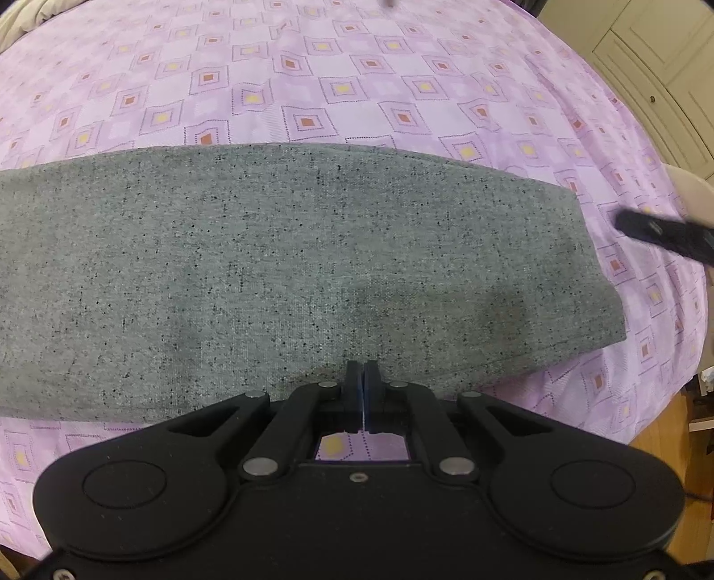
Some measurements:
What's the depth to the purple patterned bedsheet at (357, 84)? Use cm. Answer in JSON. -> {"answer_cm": 26.3}
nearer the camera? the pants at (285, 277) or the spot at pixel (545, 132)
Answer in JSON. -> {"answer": "pants at (285, 277)"}
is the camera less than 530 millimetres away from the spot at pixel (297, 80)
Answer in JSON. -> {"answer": true}
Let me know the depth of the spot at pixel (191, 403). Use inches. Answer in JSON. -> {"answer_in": 5.0}
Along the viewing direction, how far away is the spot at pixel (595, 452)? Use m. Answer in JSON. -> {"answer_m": 0.054}
